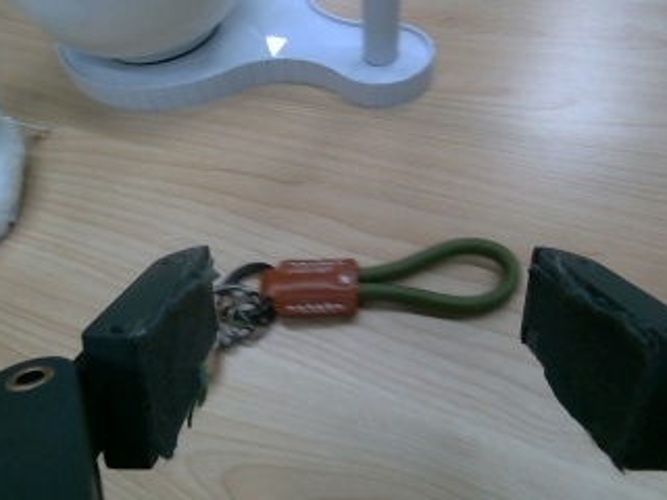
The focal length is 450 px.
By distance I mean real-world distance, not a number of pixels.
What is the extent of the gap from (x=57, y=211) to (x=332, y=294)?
153 millimetres

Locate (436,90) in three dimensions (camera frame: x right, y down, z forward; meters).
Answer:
(0.058, -0.089, 0.252)

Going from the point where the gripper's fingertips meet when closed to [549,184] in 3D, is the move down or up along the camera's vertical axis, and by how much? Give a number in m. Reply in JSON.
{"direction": "up", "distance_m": 0.037}

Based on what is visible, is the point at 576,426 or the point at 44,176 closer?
the point at 576,426

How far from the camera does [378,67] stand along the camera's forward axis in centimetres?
24.7

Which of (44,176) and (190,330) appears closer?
(190,330)

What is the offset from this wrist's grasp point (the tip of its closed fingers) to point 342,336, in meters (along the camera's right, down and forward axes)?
(-0.005, 0.027, 0.065)

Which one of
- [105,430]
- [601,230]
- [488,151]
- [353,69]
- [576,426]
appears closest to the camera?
[105,430]

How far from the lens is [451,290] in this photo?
184 mm

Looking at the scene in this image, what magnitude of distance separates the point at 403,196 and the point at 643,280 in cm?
10.3

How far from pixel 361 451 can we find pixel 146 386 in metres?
0.11

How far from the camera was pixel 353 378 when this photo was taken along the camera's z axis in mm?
167

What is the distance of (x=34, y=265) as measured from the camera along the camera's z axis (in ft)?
0.69

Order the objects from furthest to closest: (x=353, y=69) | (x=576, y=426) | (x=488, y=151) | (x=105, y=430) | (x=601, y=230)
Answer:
(x=353, y=69), (x=488, y=151), (x=601, y=230), (x=576, y=426), (x=105, y=430)

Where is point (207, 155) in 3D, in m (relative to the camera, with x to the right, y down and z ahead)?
(-0.067, -0.050, 0.240)

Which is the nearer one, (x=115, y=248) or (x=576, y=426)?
(x=576, y=426)

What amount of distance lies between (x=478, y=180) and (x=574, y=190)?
43mm

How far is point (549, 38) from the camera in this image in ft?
0.89

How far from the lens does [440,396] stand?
0.529ft

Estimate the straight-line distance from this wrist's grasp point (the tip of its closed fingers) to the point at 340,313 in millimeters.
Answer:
68

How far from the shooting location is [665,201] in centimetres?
19.9

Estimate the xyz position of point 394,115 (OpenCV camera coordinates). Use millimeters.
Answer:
(33, -72, 244)

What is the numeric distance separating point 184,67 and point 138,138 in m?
0.05

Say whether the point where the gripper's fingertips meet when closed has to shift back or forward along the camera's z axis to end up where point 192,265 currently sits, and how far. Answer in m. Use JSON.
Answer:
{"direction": "back", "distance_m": 0.026}

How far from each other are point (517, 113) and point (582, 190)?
5.7 centimetres

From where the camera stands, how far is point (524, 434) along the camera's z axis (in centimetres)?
15.2

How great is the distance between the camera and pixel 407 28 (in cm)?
26.2
